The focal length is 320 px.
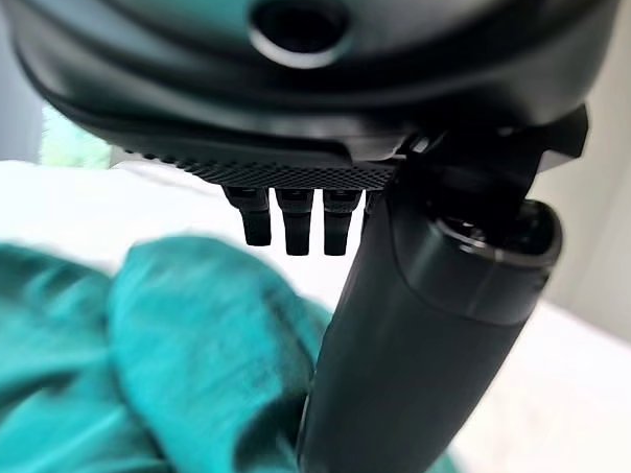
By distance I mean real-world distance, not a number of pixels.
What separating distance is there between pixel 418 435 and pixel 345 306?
0.032 metres

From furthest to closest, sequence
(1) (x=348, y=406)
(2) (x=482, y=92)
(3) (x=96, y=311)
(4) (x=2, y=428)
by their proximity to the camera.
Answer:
(3) (x=96, y=311)
(4) (x=2, y=428)
(1) (x=348, y=406)
(2) (x=482, y=92)

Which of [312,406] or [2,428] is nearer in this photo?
[312,406]

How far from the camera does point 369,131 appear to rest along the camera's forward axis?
0.174ft

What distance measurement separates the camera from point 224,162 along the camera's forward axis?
7.0 centimetres

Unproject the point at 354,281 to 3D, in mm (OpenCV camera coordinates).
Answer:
(8, 10, 67)

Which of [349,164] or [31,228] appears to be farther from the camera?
[31,228]

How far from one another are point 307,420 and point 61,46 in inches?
3.47

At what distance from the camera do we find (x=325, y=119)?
0.052 meters

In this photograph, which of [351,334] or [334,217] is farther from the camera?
[334,217]

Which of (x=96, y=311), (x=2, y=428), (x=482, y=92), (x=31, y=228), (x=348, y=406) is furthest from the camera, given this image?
(x=31, y=228)

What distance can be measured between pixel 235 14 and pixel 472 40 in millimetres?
30

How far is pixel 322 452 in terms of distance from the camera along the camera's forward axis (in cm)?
7.6

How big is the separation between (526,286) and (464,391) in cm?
2.5

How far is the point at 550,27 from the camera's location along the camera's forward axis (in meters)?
0.040

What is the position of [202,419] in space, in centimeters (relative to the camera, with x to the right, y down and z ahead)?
(-3.0, 4.9, 8.4)

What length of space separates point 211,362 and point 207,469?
2.7 centimetres

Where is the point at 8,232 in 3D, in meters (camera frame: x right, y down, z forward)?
(-0.249, -0.003, 0.263)

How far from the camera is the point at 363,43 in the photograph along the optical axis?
0.141 feet

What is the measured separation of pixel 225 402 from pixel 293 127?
2.87 inches

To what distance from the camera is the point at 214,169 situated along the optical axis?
7.7 cm

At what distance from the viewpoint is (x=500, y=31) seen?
0.131 ft

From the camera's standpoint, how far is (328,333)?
0.243ft
